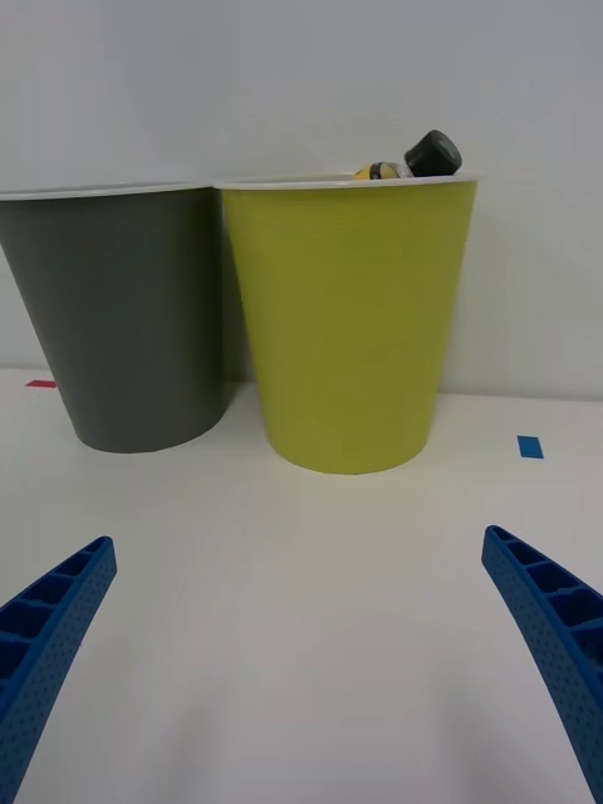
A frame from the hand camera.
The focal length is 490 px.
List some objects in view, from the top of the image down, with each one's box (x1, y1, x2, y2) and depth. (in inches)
1. bottle with black cap: [354, 129, 462, 180]; 12.0 in
2. yellow toy: [353, 162, 406, 181]; 13.1 in
3. yellow-green bucket: [219, 173, 476, 474]; 13.3 in
4. dark gray bucket: [0, 185, 225, 452]; 15.0 in
5. red tape piece: [26, 379, 57, 388]; 24.7 in
6. blue tape piece: [518, 436, 544, 459]; 17.7 in

